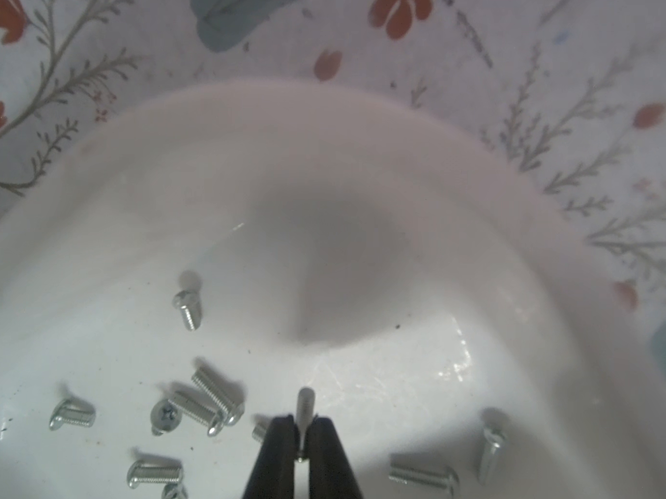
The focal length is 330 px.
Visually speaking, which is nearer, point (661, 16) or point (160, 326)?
point (661, 16)

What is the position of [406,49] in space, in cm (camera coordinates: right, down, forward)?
(2.0, -5.1, 9.2)

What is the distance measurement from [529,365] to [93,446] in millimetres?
185

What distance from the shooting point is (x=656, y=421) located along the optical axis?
113mm

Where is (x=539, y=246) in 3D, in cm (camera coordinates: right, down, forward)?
(6.0, -0.1, 10.2)

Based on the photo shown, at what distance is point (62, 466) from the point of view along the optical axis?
148 millimetres

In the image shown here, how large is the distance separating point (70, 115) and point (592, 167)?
0.164 metres

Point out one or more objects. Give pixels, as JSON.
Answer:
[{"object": "box", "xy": [342, 134]}]

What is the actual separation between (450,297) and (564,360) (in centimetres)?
4.1

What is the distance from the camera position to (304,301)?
0.111 m

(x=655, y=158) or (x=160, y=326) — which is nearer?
(x=655, y=158)

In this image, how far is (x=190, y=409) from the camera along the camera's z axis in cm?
12.6

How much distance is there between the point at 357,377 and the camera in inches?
4.64

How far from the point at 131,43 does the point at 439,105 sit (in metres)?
0.096

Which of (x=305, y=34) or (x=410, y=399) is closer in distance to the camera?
(x=305, y=34)

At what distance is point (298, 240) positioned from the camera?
105mm

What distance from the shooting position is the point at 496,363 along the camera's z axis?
0.110 m

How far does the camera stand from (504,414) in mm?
114
